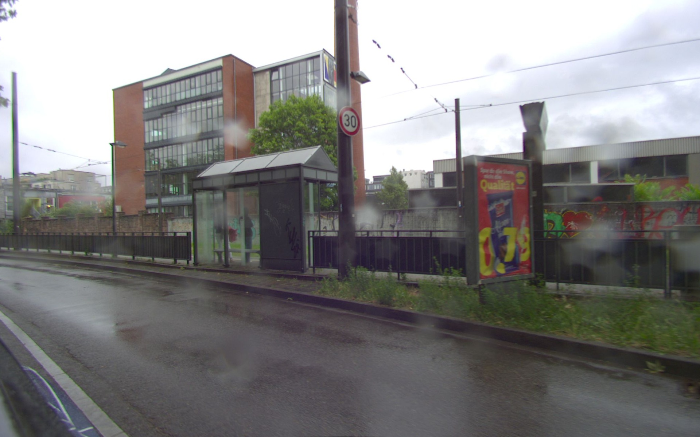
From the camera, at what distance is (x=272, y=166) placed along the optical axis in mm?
9091

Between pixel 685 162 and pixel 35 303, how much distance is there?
26944 millimetres

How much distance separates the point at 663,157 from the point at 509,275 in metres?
18.8

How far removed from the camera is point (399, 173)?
54104mm

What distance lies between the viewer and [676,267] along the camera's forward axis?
526 cm

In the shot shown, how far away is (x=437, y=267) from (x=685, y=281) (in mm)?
3593

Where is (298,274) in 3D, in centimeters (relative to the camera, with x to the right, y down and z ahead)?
(-110, 131, 862)

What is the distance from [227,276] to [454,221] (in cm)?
1039

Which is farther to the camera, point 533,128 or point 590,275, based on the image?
point 533,128

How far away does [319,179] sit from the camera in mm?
9363

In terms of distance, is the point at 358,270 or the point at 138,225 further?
the point at 138,225

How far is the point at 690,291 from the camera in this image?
5247 mm

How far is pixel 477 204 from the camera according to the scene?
15.8 metres

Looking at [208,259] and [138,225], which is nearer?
[208,259]

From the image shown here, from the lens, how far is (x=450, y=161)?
74.2 ft

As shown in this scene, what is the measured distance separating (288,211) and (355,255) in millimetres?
2339

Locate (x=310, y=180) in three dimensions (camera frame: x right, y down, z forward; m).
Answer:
(-0.97, -1.05, 10.53)

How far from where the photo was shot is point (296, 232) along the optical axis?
345 inches

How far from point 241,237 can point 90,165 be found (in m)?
19.5

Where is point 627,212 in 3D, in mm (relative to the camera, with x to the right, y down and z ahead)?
(10775, -184, 13835)

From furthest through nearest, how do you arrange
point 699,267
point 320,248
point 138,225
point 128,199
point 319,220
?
point 128,199
point 138,225
point 319,220
point 320,248
point 699,267

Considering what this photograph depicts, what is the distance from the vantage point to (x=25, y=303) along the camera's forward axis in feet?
24.3

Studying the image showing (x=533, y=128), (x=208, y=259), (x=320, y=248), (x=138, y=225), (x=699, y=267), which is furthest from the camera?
(x=138, y=225)
